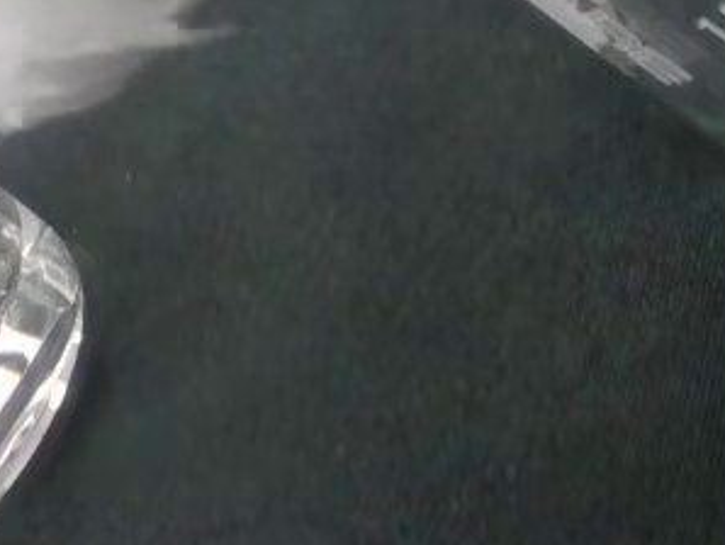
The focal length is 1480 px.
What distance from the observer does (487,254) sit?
0.528ft

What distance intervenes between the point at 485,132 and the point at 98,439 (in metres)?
0.062

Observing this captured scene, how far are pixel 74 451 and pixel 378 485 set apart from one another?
5.3 cm

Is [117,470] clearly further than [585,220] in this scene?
Yes

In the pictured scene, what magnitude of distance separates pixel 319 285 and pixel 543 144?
32 millimetres

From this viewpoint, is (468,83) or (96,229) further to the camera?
(96,229)

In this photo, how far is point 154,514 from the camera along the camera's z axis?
0.557 feet

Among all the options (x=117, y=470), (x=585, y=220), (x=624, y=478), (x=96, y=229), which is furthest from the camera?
(x=96, y=229)

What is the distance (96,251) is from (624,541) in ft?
0.360

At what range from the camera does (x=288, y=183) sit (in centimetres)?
19.4

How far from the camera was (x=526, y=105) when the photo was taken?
0.172 m

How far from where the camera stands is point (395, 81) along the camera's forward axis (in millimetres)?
193

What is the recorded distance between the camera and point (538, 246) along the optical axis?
0.514 ft

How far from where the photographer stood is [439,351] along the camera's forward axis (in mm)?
156

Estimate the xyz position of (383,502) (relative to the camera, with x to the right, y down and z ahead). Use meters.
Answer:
(0.002, 0.023, 0.148)

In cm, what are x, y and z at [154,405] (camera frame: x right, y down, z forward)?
(-2.6, 1.6, 18.3)

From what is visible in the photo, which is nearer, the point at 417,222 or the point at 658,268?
the point at 658,268

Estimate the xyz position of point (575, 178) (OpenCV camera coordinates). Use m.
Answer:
(0.023, -0.010, 0.160)

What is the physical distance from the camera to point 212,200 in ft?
0.668

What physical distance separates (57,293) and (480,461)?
8.0 centimetres

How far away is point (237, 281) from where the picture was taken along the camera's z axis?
188mm

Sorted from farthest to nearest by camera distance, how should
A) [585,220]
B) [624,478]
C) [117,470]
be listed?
[117,470] → [585,220] → [624,478]

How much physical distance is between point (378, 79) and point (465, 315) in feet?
0.163
